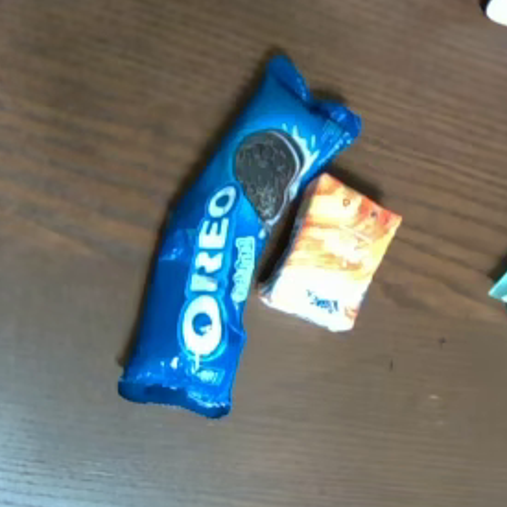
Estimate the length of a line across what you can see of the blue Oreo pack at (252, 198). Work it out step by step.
Physical size ≈ 18.7 cm
Endpoints: (158, 403), (305, 85)
Size in pixels = √((305 - 158)² + (403 - 85)²) = 350 px
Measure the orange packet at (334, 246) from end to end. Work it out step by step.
Physical size ≈ 7.1 cm
Endpoints: (302, 315), (360, 193)
Size in pixels = √((360 - 302)² + (315 - 193)²) = 135 px
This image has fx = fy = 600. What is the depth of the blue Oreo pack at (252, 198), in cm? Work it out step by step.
Depth = focal length · physical size / size in pixels = 600 · 18.7 / 350 = 32.1 cm
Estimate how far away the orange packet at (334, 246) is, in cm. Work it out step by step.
Depth = focal length · physical size / size in pixels = 600 · 7.1 / 135 = 31.6 cm
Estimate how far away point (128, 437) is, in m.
0.33
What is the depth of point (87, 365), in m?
0.32
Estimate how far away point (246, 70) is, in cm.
32.8
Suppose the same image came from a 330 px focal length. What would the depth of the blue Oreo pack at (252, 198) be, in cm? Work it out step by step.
Depth = focal length · physical size / size in pixels = 330 · 18.7 / 350 = 17.6 cm
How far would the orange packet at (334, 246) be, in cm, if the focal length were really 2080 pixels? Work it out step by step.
Depth = focal length · physical size / size in pixels = 2080 · 7.1 / 135 = 109.4 cm
